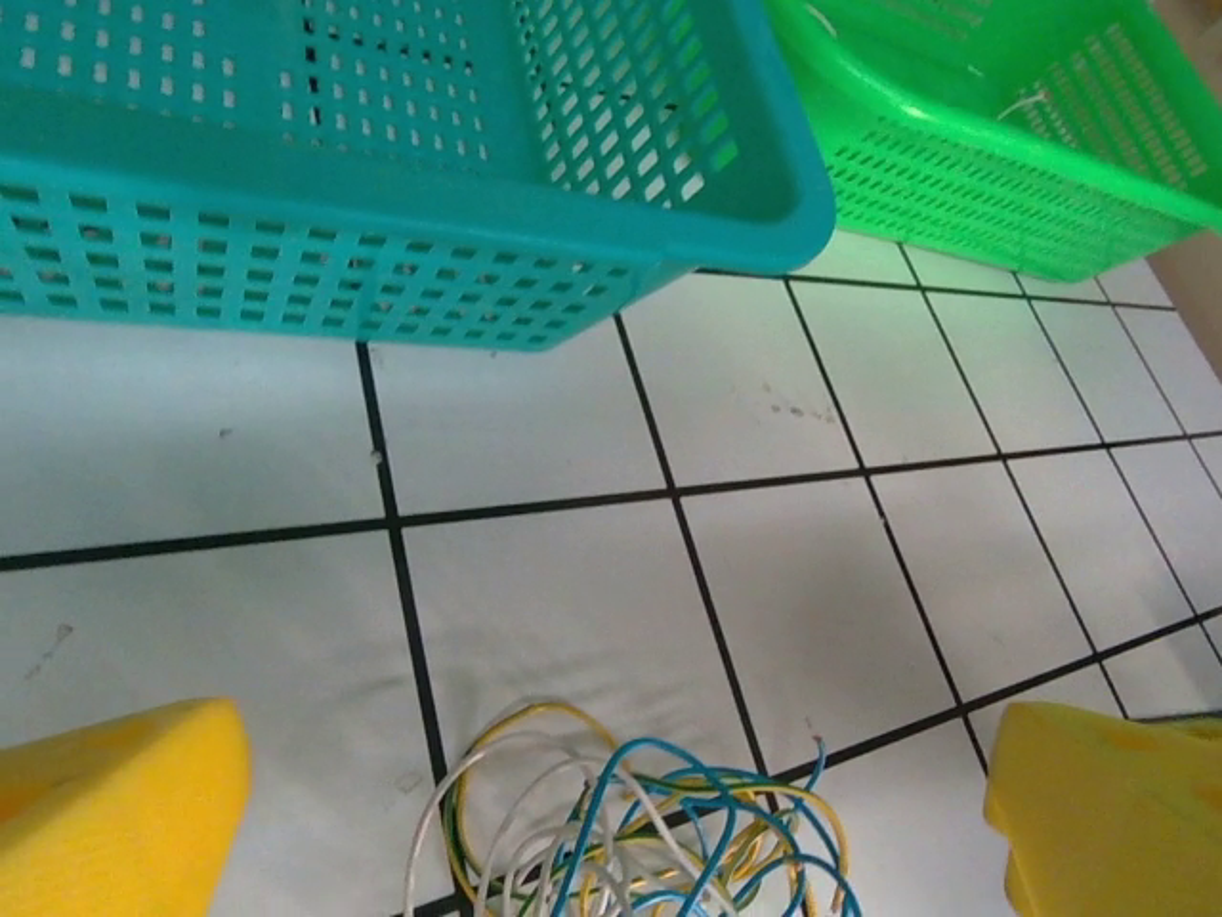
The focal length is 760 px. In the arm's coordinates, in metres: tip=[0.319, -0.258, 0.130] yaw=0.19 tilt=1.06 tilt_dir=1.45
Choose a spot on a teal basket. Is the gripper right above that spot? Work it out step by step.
Teal basket: pixel (167, 199)
Where the gripper would land: (390, 813)
Gap right in the image ≈ -0.070 m
Gap up in the image ≈ 0.079 m
Image right, in the arm's axes = (cos(yaw), sin(yaw)) = (cos(0.19), sin(0.19)) = (0.982, 0.189)
Image up, in the arm's axes = (-sin(yaw), cos(yaw)) = (-0.189, 0.982)
Move = gap right × image right + gap up × image up = -0.070 × (0.982, 0.189) + 0.079 × (-0.189, 0.982) = (-0.084, 0.064) m
Target = tip + move = (0.319, -0.258) + (-0.084, 0.064) = (0.235, -0.194) m
Distance to move = √((-0.084)² + 0.064²) = 0.106 m
Lined up (within 0.02 m)? 0.106 ≥ 0.02, so no
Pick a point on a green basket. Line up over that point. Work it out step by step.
Green basket: pixel (1024, 134)
Where the gripper would land: (390, 813)
Gap right in the image ≈ 0.189 m
Gap up in the image ≈ 0.243 m
Image right, in the arm's axes = (cos(yaw), sin(yaw)) = (cos(0.19), sin(0.19)) = (0.982, 0.189)
Image up, in the arm's axes = (-sin(yaw), cos(yaw)) = (-0.189, 0.982)
Move = gap right × image right + gap up × image up = 0.189 × (0.982, 0.189) + 0.243 × (-0.189, 0.982) = (0.140, 0.274) m
Target = tip + move = (0.319, -0.258) + (0.140, 0.274) = (0.459, 0.016) m
Distance to move = √(0.140² + 0.274²) = 0.308 m
Lined up to begin with (within 0.02 m)? 0.308 ≥ 0.02, so no
